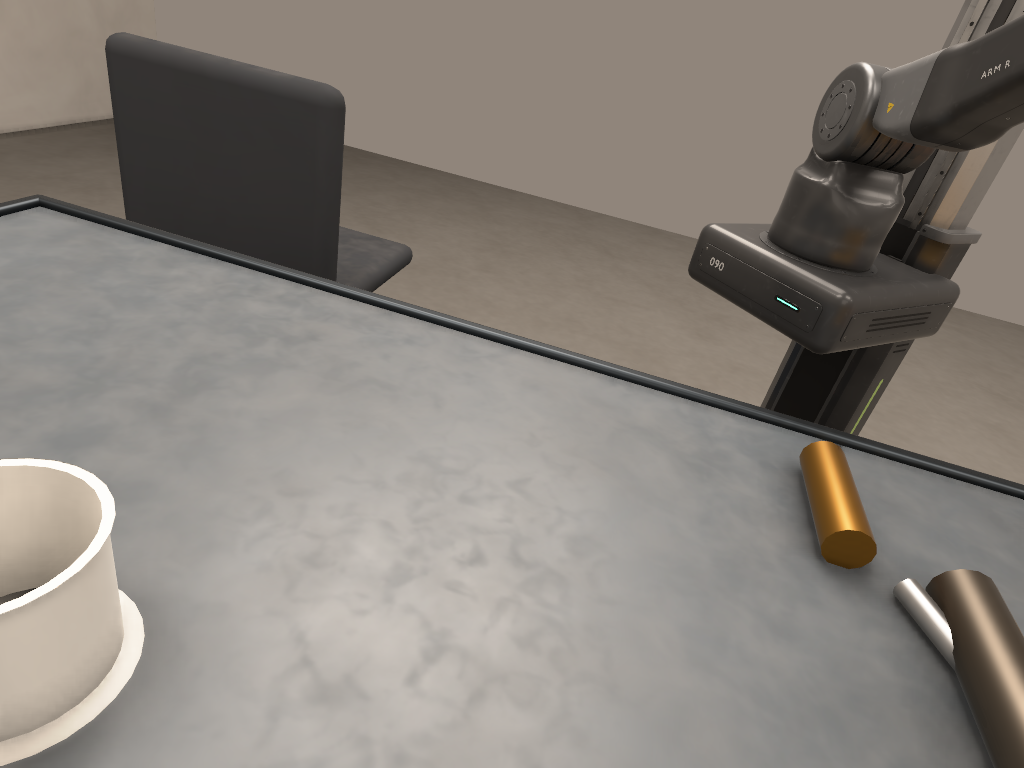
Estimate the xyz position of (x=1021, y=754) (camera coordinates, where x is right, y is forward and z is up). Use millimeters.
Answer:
(315, 394, -229)

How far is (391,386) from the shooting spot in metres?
0.664

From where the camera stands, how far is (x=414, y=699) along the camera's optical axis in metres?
0.383

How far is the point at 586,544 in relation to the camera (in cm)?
52.2

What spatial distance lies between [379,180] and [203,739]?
4110 mm

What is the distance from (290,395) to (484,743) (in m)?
0.374

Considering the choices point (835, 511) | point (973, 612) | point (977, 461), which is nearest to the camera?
point (973, 612)

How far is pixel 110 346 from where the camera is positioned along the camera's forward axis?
0.628 metres

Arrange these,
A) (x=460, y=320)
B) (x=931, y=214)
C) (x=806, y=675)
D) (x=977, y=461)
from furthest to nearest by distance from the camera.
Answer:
(x=977, y=461) → (x=931, y=214) → (x=460, y=320) → (x=806, y=675)

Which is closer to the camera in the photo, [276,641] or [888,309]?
[276,641]

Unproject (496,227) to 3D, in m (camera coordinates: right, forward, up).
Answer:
(-0.091, 3.752, 0.921)

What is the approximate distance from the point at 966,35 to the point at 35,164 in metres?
3.843

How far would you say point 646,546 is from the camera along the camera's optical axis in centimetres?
53.4

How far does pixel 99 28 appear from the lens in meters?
3.836

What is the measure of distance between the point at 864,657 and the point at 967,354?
373.2 cm

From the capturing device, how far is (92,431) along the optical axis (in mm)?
523

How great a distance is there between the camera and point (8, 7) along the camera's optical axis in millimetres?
3302

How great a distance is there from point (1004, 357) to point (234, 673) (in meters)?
4.300

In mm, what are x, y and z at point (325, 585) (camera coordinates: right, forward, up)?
(-129, 439, -139)

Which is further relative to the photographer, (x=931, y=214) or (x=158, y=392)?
(x=931, y=214)

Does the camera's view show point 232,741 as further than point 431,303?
No

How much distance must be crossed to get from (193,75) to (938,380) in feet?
10.831

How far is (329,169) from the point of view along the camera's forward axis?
3.879 feet
